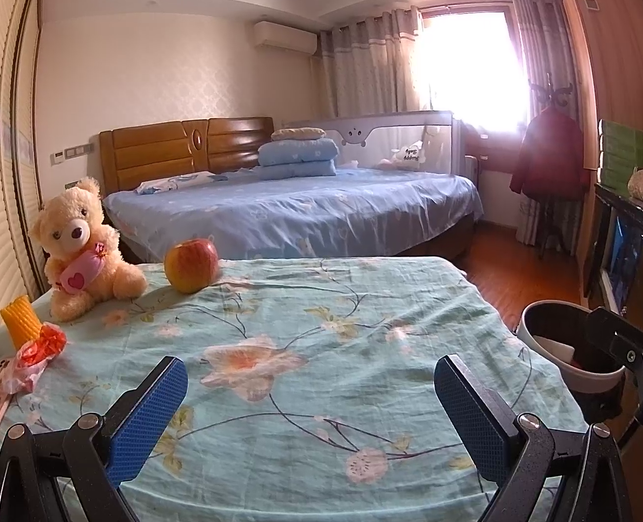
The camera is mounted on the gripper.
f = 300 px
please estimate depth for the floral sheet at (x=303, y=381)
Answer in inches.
I'd estimate 10.4 in.
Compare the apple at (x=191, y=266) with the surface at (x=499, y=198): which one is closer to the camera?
That would be the apple at (x=191, y=266).
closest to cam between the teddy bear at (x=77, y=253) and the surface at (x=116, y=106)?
Should be the teddy bear at (x=77, y=253).
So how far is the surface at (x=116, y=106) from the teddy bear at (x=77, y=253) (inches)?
That's roughly 93.0 in.
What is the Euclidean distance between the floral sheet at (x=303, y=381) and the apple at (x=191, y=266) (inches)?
It's about 10.4 in.
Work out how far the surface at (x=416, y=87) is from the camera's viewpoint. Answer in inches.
97.0 in or so.
